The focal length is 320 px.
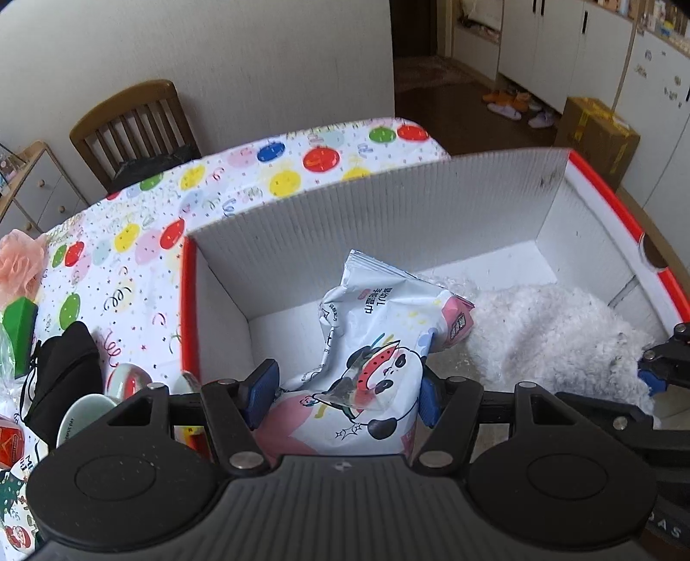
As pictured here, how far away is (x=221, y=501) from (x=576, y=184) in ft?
0.88

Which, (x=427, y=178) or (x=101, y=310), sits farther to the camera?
(x=101, y=310)

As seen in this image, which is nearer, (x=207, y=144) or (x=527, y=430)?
(x=527, y=430)

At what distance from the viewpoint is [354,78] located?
96.3 cm

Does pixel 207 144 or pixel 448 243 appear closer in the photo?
pixel 448 243

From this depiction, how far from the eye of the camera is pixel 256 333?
0.25 metres

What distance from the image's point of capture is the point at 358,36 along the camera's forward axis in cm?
82.9

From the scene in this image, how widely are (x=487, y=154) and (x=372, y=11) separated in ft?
3.26

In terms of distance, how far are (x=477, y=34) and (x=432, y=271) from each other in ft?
8.44

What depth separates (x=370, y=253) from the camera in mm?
227

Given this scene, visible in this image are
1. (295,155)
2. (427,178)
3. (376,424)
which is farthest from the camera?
(295,155)

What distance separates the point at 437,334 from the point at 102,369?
0.30 metres

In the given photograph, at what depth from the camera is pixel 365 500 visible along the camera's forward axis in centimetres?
4.7

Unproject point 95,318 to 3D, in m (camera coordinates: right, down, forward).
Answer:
(-0.271, 0.034, 0.280)

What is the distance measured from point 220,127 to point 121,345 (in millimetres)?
959

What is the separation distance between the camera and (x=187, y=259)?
0.16 meters

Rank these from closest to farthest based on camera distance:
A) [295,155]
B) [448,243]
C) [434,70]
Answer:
[448,243], [295,155], [434,70]

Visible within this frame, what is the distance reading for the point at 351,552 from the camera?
0.116 feet

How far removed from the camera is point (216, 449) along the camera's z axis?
6.3 centimetres

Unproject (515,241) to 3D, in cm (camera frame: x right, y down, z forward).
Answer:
(15.7, -4.1, 26.0)

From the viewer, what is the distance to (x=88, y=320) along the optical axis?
279mm

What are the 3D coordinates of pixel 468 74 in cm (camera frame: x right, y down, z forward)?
(102.6, -171.8, 204.6)

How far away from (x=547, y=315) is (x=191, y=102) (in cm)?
111.7
